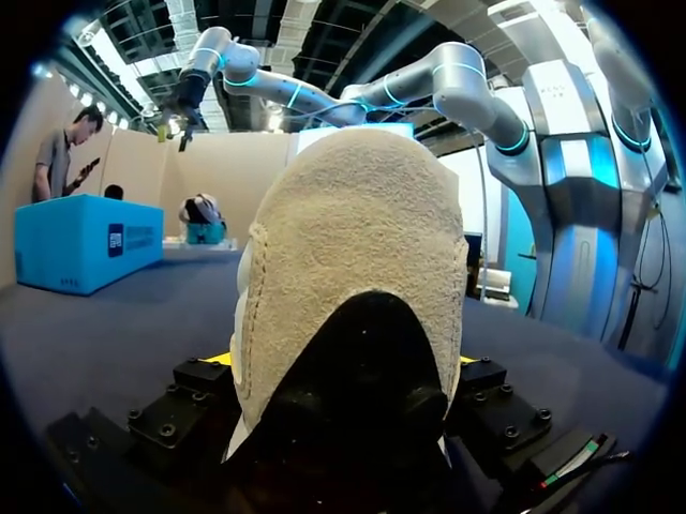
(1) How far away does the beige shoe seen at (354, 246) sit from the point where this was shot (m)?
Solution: 0.058 m from the camera.
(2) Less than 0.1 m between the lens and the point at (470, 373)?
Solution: yes
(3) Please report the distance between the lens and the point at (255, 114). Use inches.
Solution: The depth is 163.7 in.
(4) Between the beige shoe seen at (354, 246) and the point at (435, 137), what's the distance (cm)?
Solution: About 517.9 cm apart.
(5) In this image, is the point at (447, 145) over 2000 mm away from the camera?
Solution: yes
